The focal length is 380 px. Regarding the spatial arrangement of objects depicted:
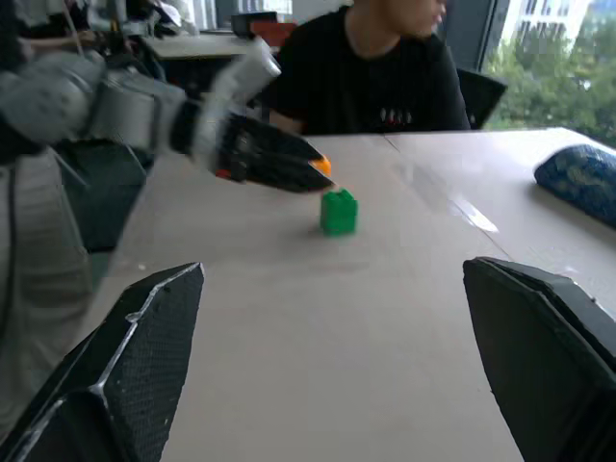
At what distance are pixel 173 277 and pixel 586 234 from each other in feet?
1.48

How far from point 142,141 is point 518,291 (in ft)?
0.98

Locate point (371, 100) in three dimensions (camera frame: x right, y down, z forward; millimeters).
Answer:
(144, -275, 796)

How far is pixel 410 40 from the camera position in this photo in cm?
77.0

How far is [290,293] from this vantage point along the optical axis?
12.03 inches

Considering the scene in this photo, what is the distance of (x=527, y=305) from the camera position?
7.2 centimetres

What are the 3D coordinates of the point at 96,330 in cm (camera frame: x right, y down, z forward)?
(-3.7, 1.8, 6.7)

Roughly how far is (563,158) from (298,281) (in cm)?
40.2

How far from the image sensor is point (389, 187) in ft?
1.58

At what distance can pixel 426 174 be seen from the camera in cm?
51.9

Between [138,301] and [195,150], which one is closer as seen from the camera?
[138,301]

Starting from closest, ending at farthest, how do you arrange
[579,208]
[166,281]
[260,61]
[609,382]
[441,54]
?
[609,382], [166,281], [260,61], [579,208], [441,54]

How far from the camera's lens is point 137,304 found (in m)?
0.07

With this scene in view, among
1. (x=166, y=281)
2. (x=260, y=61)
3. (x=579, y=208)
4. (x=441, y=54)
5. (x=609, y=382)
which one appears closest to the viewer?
(x=609, y=382)

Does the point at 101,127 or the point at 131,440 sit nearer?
the point at 131,440

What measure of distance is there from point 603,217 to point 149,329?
20.16 inches

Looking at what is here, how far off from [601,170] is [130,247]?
52.8cm

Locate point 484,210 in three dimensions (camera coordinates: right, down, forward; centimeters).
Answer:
(20.9, -2.4, 43.3)

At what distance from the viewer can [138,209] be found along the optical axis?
16.40 inches

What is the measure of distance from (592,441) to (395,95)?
2.669 ft

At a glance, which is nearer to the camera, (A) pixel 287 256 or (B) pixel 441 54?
(A) pixel 287 256

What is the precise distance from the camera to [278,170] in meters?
0.29

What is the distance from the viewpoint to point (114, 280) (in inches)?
12.46
